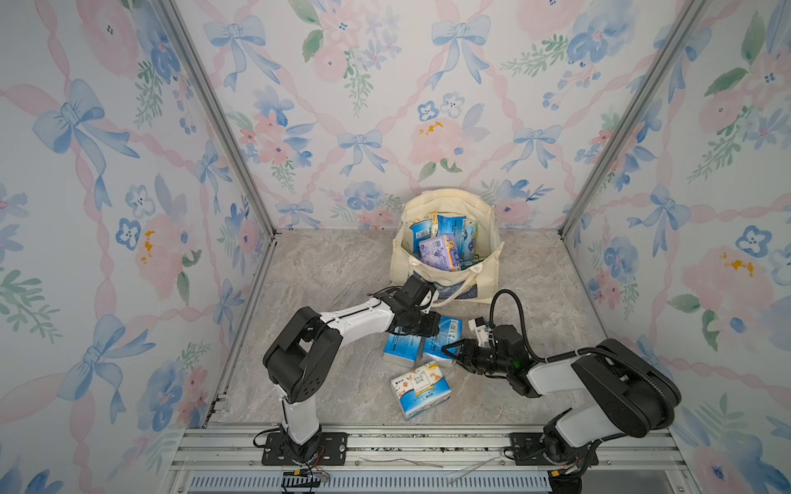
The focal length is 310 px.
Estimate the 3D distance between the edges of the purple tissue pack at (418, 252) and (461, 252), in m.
0.12
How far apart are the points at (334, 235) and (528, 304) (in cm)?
76.1
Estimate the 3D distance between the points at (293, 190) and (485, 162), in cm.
69.0
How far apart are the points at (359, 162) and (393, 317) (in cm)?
61.4
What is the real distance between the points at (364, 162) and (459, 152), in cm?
32.0
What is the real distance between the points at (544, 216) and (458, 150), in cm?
48.0
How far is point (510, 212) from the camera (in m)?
1.22
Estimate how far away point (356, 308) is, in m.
0.60
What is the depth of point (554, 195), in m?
1.14
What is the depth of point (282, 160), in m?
1.03
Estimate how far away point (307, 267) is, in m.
1.12
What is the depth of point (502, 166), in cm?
106.0
